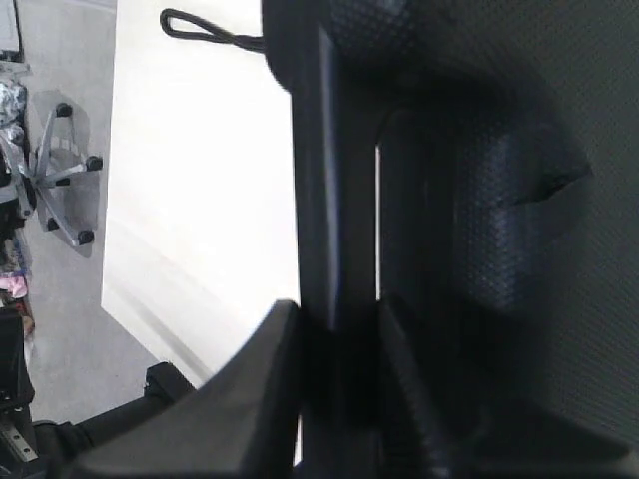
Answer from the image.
In this image, the depth of the office chair at (66, 173) is roughly 204 centimetres.
The front-to-back separation from pixel (248, 145) back to pixel (69, 273) is 175 centimetres.
The distance from the camera to pixel (391, 309) is 10 centimetres.
By my estimate, pixel (234, 296) is 47 centimetres from the camera.
